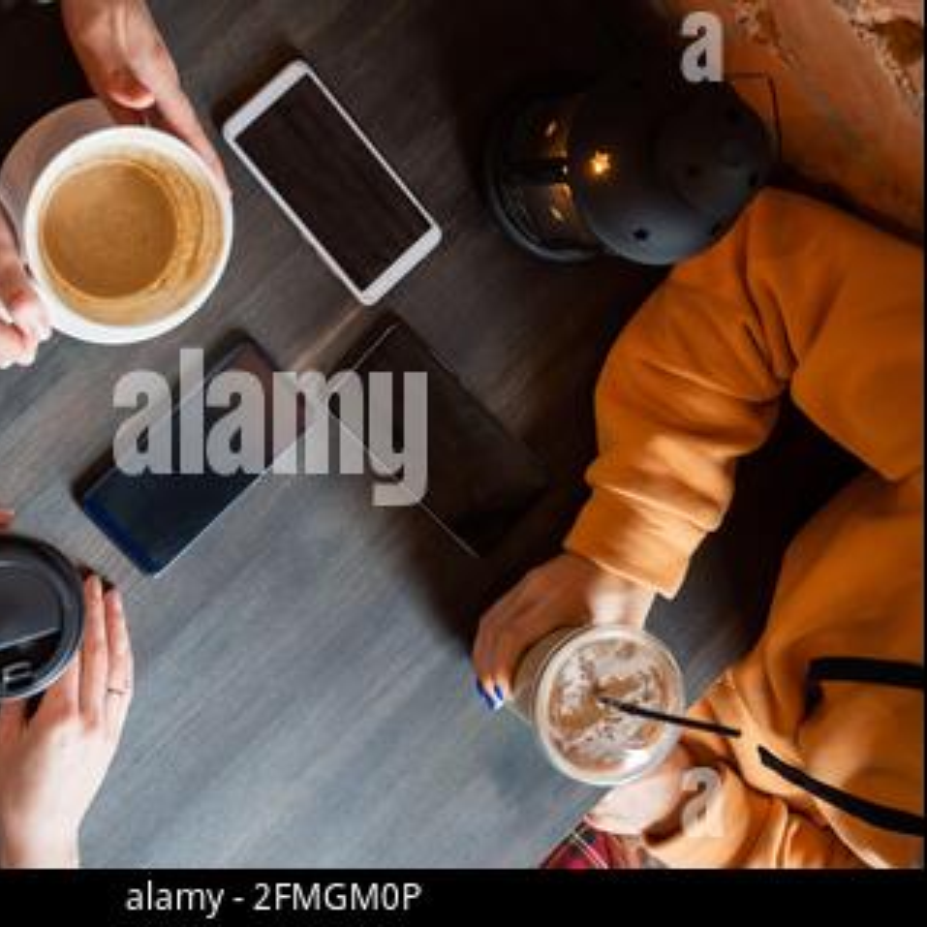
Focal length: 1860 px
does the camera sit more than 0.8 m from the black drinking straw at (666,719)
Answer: Yes
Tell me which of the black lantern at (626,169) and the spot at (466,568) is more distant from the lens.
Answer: The spot at (466,568)
